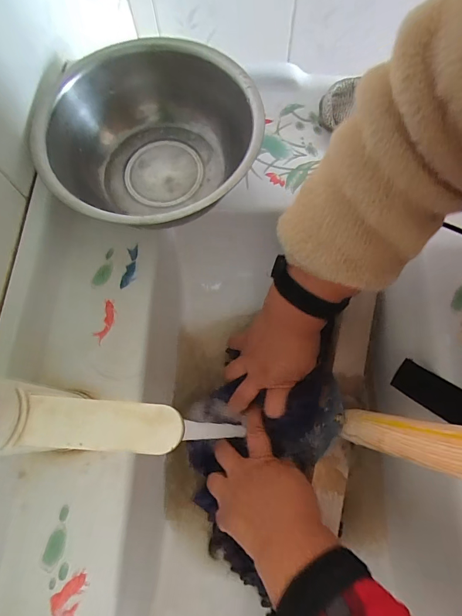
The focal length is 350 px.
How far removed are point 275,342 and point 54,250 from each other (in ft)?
0.786

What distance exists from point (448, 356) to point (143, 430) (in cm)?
32.7

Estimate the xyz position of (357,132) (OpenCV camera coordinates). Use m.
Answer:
(0.079, -0.109, 0.218)

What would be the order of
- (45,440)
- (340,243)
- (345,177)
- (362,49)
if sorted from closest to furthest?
1. (45,440)
2. (345,177)
3. (340,243)
4. (362,49)

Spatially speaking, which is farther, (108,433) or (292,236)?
(292,236)

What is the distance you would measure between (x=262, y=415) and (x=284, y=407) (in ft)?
0.082

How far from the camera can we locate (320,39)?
0.650 meters

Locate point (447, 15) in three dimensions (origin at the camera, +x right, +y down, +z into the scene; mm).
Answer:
(108, -145, 174)

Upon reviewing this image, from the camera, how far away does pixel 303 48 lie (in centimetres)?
66.8

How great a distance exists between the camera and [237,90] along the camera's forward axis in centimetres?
35.2

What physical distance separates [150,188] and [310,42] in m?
0.503

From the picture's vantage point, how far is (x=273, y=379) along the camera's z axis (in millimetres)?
379

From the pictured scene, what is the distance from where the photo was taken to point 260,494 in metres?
0.318

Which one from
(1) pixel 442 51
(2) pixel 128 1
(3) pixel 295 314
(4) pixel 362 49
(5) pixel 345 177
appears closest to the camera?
(1) pixel 442 51

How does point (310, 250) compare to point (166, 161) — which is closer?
point (310, 250)

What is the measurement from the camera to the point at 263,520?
0.955ft

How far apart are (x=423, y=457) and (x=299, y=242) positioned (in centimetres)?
16.7

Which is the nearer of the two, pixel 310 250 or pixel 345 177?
pixel 345 177

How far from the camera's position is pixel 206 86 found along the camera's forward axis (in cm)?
38.1

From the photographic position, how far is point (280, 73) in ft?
1.309

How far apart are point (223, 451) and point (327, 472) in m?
0.109

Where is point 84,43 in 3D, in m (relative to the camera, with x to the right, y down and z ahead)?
(-0.328, -0.591, 0.783)

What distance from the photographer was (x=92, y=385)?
332 mm
